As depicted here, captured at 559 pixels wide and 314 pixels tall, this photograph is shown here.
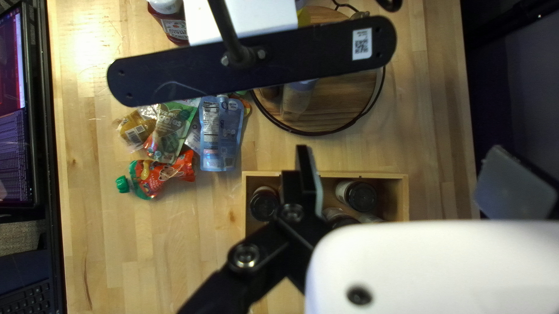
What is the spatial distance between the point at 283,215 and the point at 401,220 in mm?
409

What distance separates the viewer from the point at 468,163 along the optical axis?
57.2cm

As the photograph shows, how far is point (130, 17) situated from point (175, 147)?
0.852 feet

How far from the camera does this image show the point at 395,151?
56.8cm

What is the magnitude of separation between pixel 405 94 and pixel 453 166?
0.162m

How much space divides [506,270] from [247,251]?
2.78 inches

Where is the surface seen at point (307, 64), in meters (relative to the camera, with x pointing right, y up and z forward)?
(0.021, 0.056, 0.193)

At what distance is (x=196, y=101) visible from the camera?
20.03 inches

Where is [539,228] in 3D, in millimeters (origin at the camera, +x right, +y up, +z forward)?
(75, -22, 86)

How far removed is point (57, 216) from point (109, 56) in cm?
30.3

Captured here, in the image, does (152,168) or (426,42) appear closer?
(152,168)

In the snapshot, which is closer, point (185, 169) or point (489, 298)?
point (489, 298)

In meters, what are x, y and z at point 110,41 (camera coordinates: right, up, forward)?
(-0.296, 0.202, 0.555)

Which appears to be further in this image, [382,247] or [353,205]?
[353,205]

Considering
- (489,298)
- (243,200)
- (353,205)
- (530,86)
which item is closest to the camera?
(489,298)

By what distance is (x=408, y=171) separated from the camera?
0.568 meters

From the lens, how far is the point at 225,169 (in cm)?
52.0

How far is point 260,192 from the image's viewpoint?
0.451 meters

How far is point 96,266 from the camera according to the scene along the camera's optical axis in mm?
545

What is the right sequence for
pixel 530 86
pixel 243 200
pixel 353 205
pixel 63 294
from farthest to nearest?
pixel 530 86
pixel 63 294
pixel 243 200
pixel 353 205

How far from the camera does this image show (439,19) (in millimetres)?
576

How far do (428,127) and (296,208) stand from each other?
538 mm

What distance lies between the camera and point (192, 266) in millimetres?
551
